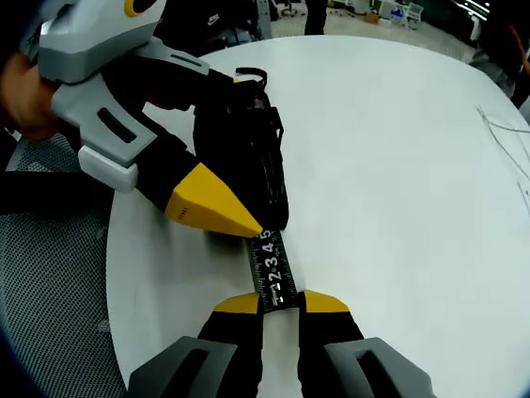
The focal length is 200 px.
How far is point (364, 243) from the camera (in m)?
0.14
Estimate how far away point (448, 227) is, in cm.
13.3
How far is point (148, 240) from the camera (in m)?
0.14
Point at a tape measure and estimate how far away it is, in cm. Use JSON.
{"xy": [271, 269], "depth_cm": 11.0}
